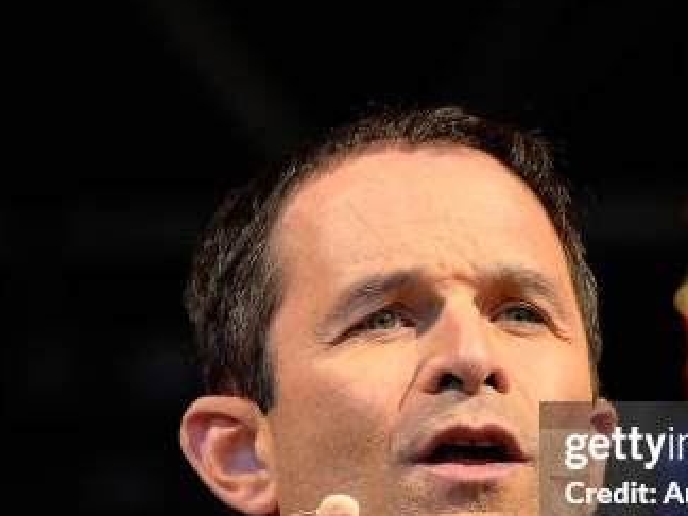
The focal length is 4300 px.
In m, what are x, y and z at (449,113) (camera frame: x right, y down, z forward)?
(0.10, -0.14, 4.03)

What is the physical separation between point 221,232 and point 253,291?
17cm

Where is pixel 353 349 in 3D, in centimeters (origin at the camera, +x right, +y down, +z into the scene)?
(1, 8, 373)

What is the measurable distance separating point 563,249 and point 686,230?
146 centimetres

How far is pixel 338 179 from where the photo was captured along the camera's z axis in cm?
391

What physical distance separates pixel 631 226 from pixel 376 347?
1805 mm

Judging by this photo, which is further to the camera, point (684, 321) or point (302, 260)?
point (684, 321)

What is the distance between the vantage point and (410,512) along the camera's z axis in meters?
3.57

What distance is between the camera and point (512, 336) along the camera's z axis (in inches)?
148

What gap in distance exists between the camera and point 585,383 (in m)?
3.83

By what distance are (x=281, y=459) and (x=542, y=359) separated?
26 cm

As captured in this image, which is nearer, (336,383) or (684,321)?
(336,383)

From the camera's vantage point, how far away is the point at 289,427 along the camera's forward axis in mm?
3787

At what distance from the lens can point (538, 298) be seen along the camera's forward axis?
3.80 meters

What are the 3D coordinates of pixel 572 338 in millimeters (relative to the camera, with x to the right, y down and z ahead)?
(204, 72, 3850)

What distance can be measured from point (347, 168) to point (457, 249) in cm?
19

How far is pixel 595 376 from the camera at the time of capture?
4.00 m

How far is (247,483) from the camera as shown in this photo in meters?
3.93

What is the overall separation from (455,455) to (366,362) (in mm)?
127

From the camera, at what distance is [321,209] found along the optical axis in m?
3.88

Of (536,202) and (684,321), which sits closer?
(536,202)
